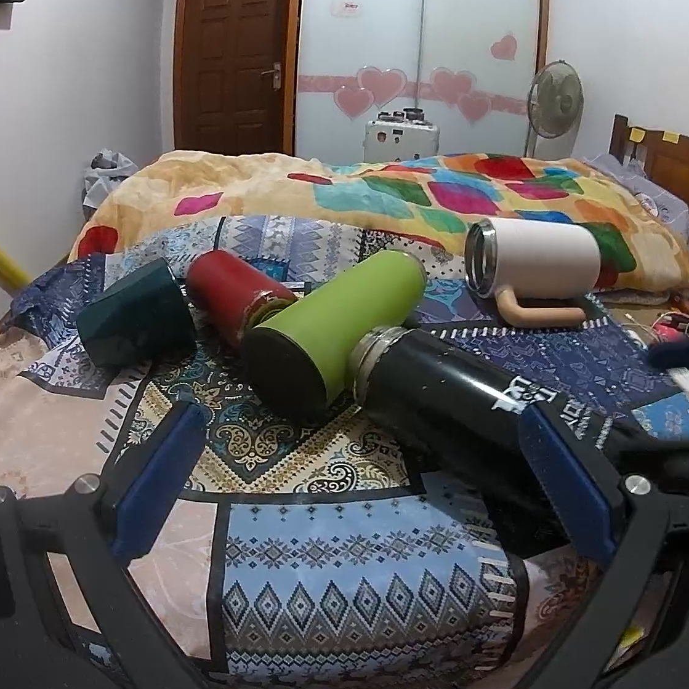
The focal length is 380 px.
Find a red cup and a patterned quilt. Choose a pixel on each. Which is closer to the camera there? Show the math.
Red cup: at (234, 293), depth ≈ 26.4 cm
Patterned quilt: at (300, 563), depth ≈ 14.2 cm
Compare the depths: 14.2 < 26.4
Closer: patterned quilt
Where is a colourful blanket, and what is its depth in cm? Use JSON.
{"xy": [424, 188], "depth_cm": 83.6}
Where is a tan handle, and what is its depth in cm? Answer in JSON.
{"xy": [539, 316], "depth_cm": 32.8}
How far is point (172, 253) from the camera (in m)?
0.542
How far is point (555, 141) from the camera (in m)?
1.929
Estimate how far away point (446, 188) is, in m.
0.859
